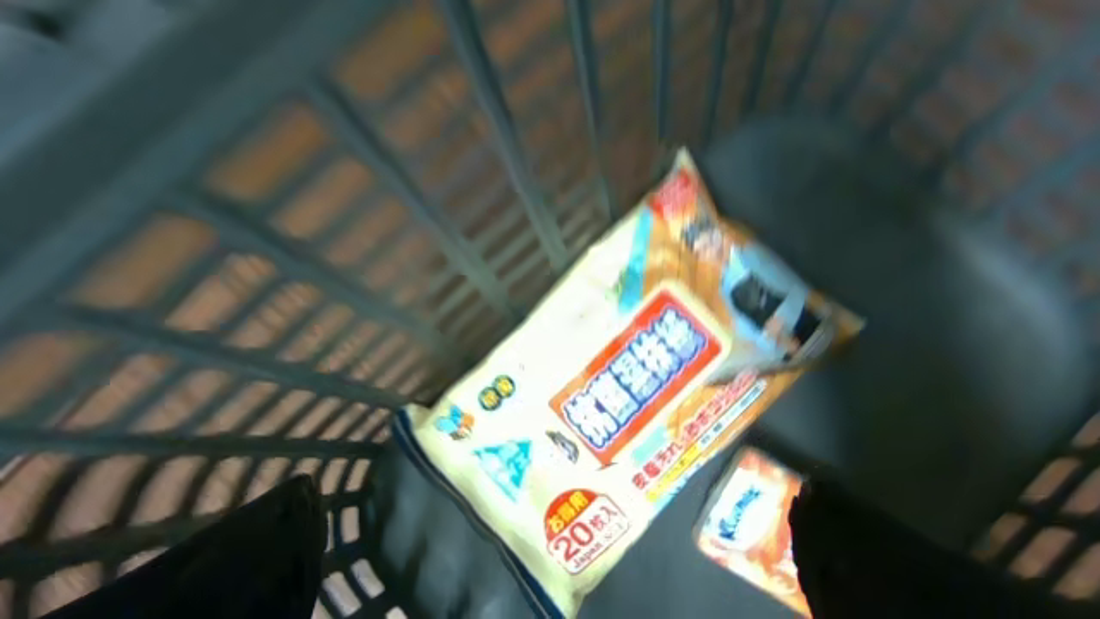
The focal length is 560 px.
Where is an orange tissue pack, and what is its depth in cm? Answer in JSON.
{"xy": [755, 514], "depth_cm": 26.3}
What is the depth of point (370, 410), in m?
0.260
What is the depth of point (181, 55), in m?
0.096
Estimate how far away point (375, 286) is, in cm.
19.1
